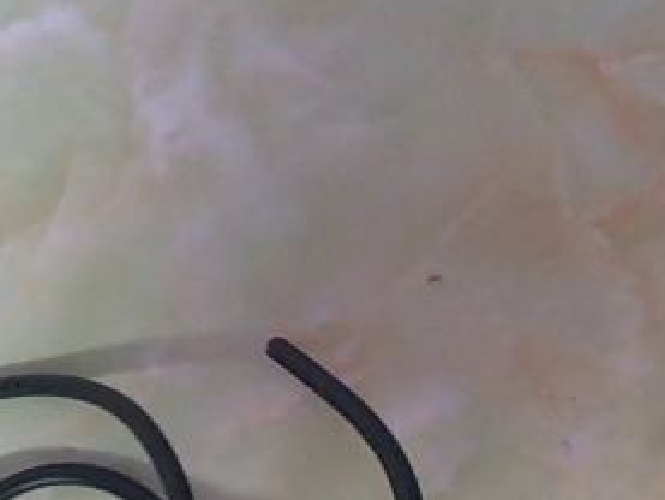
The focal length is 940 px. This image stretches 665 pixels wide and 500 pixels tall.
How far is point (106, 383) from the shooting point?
0.440 feet

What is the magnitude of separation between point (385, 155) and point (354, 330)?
24 mm

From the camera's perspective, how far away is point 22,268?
0.451ft

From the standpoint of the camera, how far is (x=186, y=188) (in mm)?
132

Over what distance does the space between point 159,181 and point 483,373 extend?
0.052 meters

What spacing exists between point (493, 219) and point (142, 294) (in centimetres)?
5.0

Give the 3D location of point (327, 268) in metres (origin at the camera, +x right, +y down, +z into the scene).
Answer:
(-0.001, 0.003, 0.127)

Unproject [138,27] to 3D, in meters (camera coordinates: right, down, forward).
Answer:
(-0.027, -0.031, 0.133)

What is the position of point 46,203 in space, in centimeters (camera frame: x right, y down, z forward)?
(-4.1, -0.7, 13.6)

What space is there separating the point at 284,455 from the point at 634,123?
63 millimetres

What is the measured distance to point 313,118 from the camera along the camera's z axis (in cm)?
12.8

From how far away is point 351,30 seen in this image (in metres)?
0.127

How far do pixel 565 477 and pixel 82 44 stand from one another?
0.293ft

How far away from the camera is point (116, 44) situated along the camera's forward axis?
13.4 centimetres

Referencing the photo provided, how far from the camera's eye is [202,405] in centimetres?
13.1

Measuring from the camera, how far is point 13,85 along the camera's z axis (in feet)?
0.452

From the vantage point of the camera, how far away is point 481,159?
0.123 meters

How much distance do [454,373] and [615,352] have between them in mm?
21
